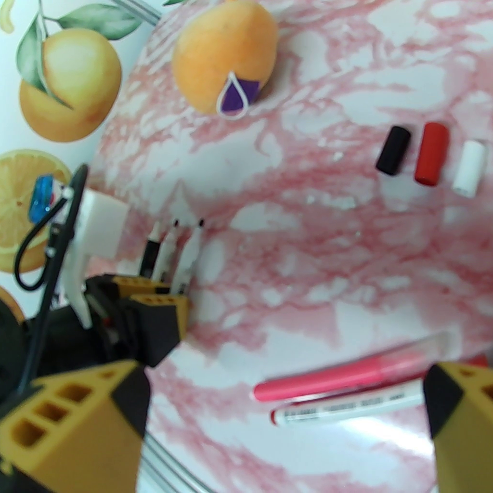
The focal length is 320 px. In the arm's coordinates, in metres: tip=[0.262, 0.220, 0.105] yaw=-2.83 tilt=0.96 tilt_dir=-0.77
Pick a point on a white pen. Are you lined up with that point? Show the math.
White pen: pixel (350, 407)
Spot straight below the gripper: (385, 364)
Gap right in the image ≈ -0.020 m
Gap up in the image ≈ -0.026 m
Image right, in the arm's axes = (cos(yaw), sin(yaw)) = (cos(-2.83), sin(-2.83)) = (-0.952, -0.307)
Image up, in the arm's axes = (-sin(yaw), cos(yaw)) = (0.307, -0.952)
Move = gap right × image right + gap up × image up = -0.020 × (-0.952, -0.307) + (-0.026) × (0.307, -0.952) = (0.011, 0.031) m
Target = tip + move = (0.262, 0.220) + (0.011, 0.031) = (0.273, 0.251) m
Length of the move = √(0.011² + 0.031²) = 0.033 m
Lined up (within 0.02 m)? 0.033 ≥ 0.02, so no
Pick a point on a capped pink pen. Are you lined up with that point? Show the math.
Capped pink pen: pixel (335, 381)
Spot straight below the gripper: (385, 364)
Gap right in the image ≈ -0.031 m
Gap up in the image ≈ -0.010 m
Image right, in the arm's axes = (cos(yaw), sin(yaw)) = (cos(-2.83), sin(-2.83)) = (-0.952, -0.307)
Image up, in the arm's axes = (-sin(yaw), cos(yaw)) = (0.307, -0.952)
Move = gap right × image right + gap up × image up = -0.031 × (-0.952, -0.307) + (-0.010) × (0.307, -0.952) = (0.026, 0.019) m
Target = tip + move = (0.262, 0.220) + (0.026, 0.019) = (0.288, 0.239) m
Length of the move = √(0.026² + 0.019²) = 0.032 m
Lined up (within 0.02 m)? 0.032 ≥ 0.02, so no
